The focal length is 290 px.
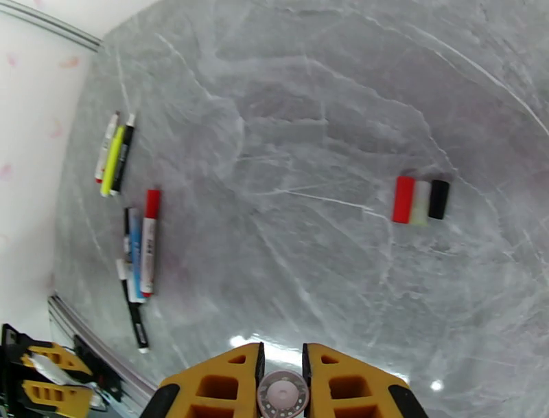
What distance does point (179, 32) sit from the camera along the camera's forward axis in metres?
0.40

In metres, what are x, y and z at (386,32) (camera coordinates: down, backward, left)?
(-0.192, -0.252, -0.113)

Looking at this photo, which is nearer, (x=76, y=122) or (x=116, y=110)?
(x=116, y=110)

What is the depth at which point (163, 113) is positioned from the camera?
38.1 centimetres

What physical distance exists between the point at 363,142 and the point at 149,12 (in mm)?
565

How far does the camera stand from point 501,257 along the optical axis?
7.57 inches

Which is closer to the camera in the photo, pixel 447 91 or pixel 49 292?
pixel 447 91

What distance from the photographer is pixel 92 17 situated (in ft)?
1.55

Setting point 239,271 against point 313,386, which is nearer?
point 313,386

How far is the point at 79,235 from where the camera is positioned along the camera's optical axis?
472 millimetres

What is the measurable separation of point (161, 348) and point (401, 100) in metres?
0.42

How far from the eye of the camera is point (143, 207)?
1.245 ft

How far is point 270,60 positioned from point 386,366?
34.9cm

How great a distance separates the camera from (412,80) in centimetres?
23.9

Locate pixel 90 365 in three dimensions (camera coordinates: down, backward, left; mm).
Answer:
(310, -413, 385)

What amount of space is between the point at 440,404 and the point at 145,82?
0.60m

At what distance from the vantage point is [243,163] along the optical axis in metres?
0.31
